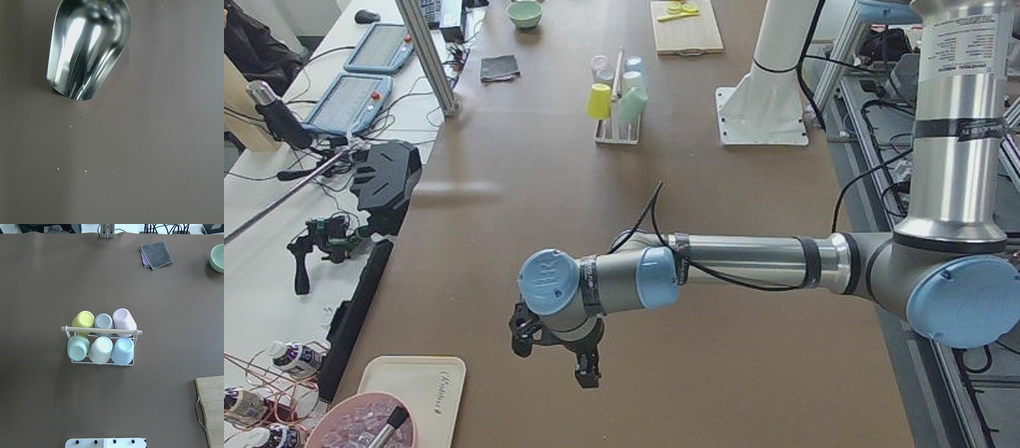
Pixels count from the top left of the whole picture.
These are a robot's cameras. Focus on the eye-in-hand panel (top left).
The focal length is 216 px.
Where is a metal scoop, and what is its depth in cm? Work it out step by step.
Pixel: (88, 46)
Endpoints: (50, 43), (121, 53)
Span in the image = √((121 - 50)² + (53 - 43)²) = 72 px
Actual span ≈ 9.2 cm
Depth = focal length · actual span / span in the image = 216 · 9.2 / 72 = 27.6 cm
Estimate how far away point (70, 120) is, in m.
0.308
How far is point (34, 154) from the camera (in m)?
0.306
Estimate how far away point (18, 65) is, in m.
0.307
